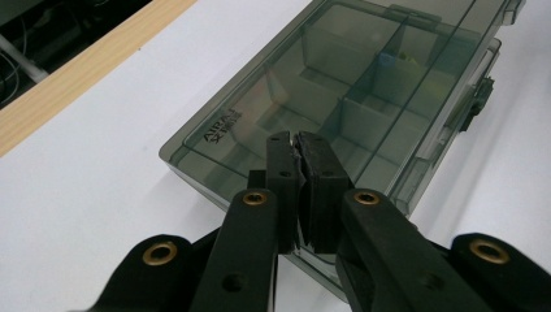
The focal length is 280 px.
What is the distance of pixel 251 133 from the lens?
0.224 meters

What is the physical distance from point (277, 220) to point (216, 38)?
0.274m

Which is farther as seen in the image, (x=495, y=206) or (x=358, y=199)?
(x=495, y=206)

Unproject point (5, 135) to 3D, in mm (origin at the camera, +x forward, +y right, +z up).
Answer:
(294, -283, 21)

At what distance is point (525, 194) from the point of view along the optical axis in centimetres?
17.7

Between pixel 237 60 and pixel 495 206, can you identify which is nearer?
pixel 495 206

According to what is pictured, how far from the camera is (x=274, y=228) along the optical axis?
6.5cm

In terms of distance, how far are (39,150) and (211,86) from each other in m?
0.163

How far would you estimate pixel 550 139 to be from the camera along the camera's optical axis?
0.193 m

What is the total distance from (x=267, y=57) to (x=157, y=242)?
0.565 ft

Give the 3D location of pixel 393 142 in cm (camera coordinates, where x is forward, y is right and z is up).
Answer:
(18.2, 7.6, 0.9)

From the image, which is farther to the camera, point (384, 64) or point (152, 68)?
point (152, 68)

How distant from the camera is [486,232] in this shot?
16.9 cm

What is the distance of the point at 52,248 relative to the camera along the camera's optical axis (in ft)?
0.656

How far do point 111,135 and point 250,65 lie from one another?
14.1 cm

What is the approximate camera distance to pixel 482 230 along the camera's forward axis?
16.9cm

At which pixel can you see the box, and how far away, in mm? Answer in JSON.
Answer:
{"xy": [364, 83], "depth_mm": 205}

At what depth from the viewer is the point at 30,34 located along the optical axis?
145.2 cm
